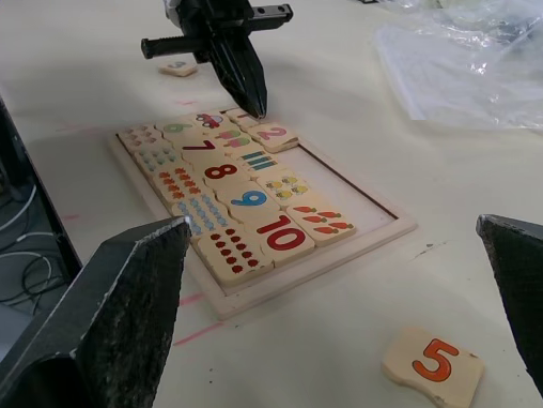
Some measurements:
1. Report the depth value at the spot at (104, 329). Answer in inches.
approximately 2.5 in
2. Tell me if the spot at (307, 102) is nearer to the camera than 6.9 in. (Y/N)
N
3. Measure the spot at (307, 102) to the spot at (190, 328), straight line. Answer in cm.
approximately 25.6 cm
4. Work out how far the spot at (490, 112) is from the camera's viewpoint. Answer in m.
approximately 0.354 m
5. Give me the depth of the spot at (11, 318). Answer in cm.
approximately 40.2 cm
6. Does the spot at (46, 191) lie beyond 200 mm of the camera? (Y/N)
Y
